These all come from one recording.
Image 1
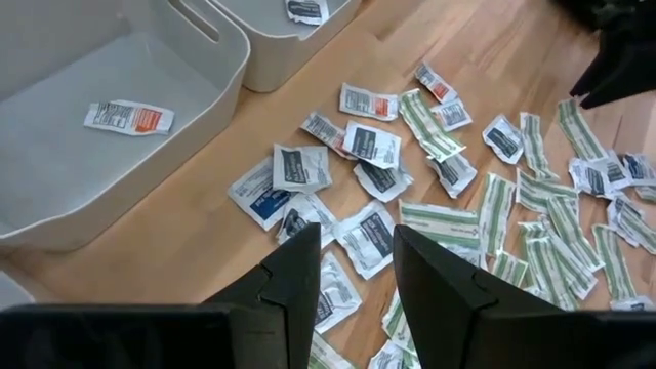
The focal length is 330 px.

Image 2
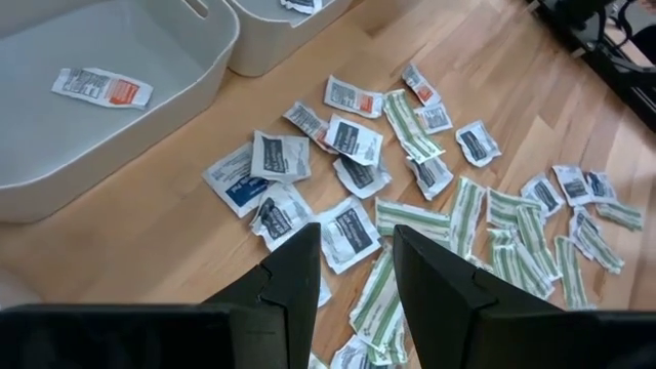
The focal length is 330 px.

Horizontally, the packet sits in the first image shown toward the left.
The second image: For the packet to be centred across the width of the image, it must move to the right.
